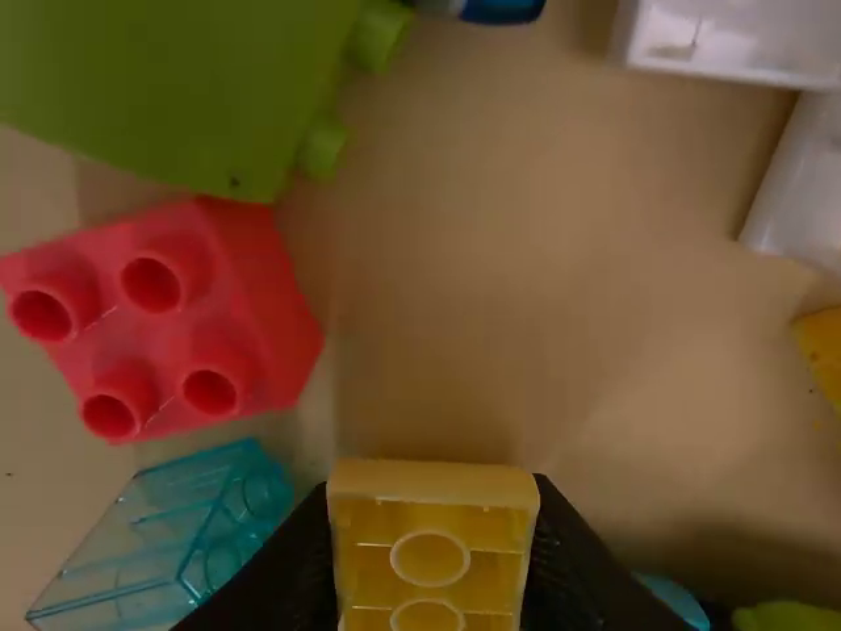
Prompt: Would tapping the red block @ (178, 316) from the right move it closer to the middle of the image?
Response: No.

Prompt: Which side should I shove the red block @ (178, 316) from, left or right, so it slides out of the frame across the more distant side edge?
Response: Left.

Prompt: If paint floods the photo upward from the bottom, does the red block @ (178, 316) stay clear of it longer than the yellow block @ (431, 558)?
Response: Yes.

Prompt: Looking from the bottom of the picture upward, is the red block @ (178, 316) seen earlier than the yellow block @ (431, 558)?
Response: No.

